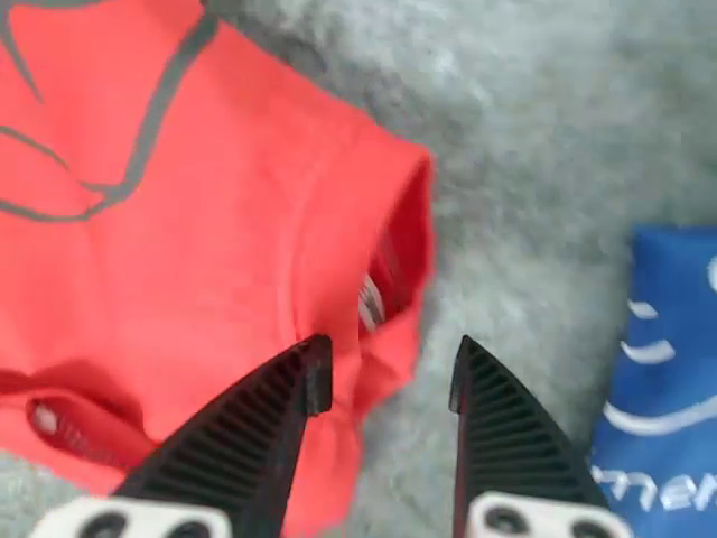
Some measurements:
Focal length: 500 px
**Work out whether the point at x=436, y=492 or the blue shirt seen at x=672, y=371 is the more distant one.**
The point at x=436, y=492

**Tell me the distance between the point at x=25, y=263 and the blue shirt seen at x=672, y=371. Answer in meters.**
0.192 meters

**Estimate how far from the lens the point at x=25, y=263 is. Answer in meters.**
0.150 meters

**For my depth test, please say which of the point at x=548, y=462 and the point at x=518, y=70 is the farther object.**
The point at x=518, y=70

